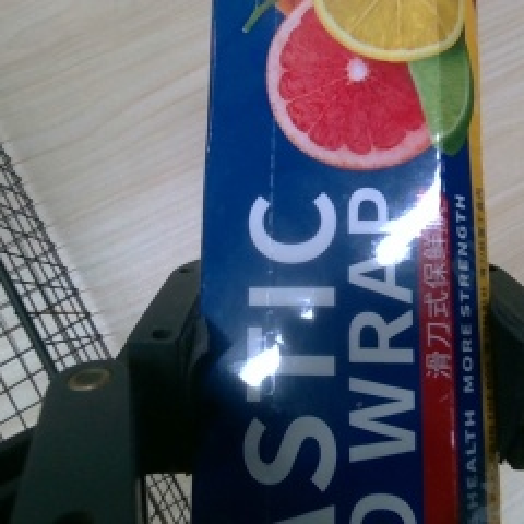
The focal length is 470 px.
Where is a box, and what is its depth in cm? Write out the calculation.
Location: (348, 437)
Endpoints: (204, 262), (485, 262)
Span in the image = 485 - 204 = 281 px
Physical span: about 4.2 cm
Depth = focal length * physical span / span in the image = 470 * 4.2 / 281 = 7.0 cm
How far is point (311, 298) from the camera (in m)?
0.069
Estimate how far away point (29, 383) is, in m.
0.234
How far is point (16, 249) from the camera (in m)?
0.239
